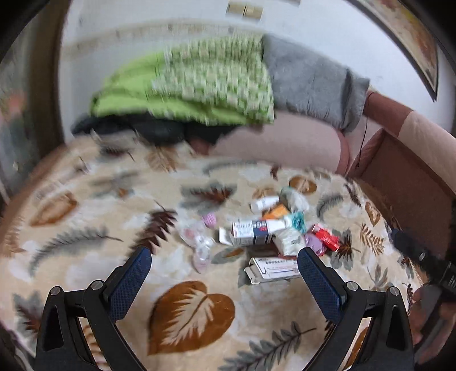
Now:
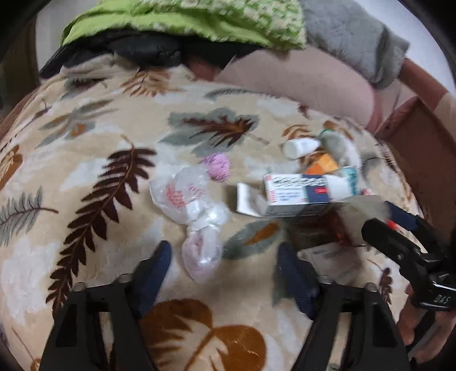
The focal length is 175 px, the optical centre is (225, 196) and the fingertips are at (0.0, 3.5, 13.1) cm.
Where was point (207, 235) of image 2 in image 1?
[203, 249]
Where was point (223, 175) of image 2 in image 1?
[213, 225]
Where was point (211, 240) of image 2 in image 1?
[206, 253]
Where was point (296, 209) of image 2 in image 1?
[250, 239]
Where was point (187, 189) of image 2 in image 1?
[195, 230]
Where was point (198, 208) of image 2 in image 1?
[200, 238]
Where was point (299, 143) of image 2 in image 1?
[260, 202]
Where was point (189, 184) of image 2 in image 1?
[196, 228]
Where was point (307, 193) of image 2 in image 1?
[254, 231]
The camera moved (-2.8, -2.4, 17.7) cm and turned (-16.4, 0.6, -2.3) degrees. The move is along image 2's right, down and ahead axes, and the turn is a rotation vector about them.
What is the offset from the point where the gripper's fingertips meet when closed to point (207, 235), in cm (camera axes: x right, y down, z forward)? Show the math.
Match in image 1: (203, 249)
Lens distortion: too large to triangulate
Estimated depth ≈ 13.4 cm
Right of the camera = (x − centre x) × depth ÷ focal length = (207 − 225) × 13.4 ÷ 175 = -1.4 cm
Down from the camera = (y − centre y) × depth ÷ focal length = (235 − 196) × 13.4 ÷ 175 = 3.0 cm
Offset = (right, down, depth) − fingertips = (-1.4, 3.0, 13.4) − (0.0, 3.5, 13.1) = (-1.4, -0.5, 0.3) cm
If I closed now, would that point be between the fingertips? yes
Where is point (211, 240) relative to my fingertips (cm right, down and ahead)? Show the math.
Match in image 1: (206, 253)
Lens distortion: too large to triangulate
Estimated depth ≈ 13.4 cm
Right of the camera = (x − centre x) × depth ÷ focal length = (211 − 225) × 13.4 ÷ 175 = -1.1 cm
Down from the camera = (y − centre y) × depth ÷ focal length = (240 − 196) × 13.4 ÷ 175 = 3.4 cm
Offset = (right, down, depth) − fingertips = (-1.1, 3.4, 13.4) − (0.0, 3.5, 13.1) = (-1.1, -0.1, 0.3) cm
If I closed now, would that point be between the fingertips? yes
